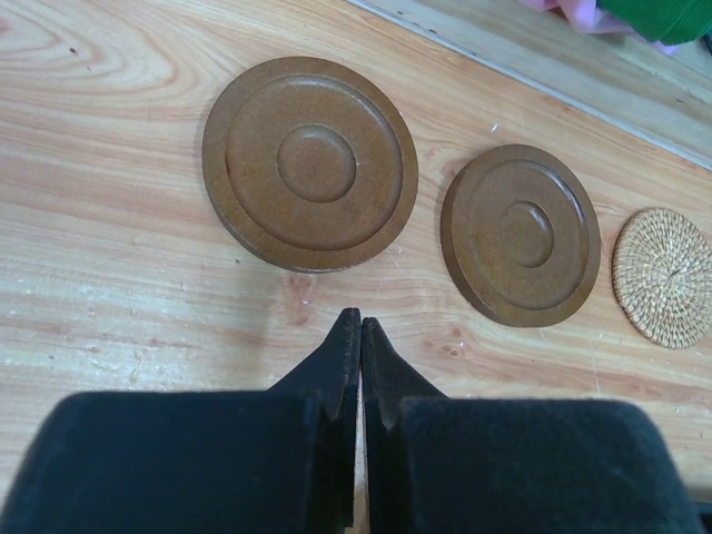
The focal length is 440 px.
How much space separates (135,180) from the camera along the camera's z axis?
0.639 ft

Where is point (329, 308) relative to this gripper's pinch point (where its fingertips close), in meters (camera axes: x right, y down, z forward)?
(-0.016, 0.000, 0.070)

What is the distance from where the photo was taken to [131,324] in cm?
18.8

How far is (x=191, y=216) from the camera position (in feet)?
0.662

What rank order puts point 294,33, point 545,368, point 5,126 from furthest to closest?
1. point 545,368
2. point 294,33
3. point 5,126

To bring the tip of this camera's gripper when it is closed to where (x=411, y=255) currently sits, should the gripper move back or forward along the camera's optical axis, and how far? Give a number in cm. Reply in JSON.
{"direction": "forward", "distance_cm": 8.9}

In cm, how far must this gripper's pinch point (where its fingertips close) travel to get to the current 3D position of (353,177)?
10.0

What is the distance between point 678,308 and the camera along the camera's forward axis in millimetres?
297

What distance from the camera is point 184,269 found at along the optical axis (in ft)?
0.650

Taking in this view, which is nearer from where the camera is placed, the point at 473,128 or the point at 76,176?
the point at 76,176

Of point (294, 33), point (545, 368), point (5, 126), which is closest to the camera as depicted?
point (5, 126)

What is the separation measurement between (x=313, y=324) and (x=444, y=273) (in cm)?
8.0

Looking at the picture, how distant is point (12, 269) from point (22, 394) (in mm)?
51

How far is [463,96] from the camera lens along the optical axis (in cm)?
26.2

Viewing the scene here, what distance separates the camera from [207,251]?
0.202 meters

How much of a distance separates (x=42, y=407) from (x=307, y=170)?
0.502 feet

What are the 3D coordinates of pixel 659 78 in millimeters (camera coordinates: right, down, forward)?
(174, -113, 252)

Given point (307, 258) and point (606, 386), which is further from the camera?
point (606, 386)

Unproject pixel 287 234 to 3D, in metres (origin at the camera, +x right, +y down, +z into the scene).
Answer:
(-0.036, -0.018, 0.207)

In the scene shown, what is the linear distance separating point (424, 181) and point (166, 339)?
0.156m

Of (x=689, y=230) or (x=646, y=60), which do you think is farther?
(x=689, y=230)

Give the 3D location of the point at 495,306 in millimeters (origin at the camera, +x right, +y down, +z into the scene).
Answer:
(74, 20, 241)

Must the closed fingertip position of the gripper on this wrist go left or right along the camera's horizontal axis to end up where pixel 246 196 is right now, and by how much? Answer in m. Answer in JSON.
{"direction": "left", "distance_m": 0.053}

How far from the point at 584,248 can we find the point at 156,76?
0.841ft

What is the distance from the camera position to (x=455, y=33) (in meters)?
0.249

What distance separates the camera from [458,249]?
238mm

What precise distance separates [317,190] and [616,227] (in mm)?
212
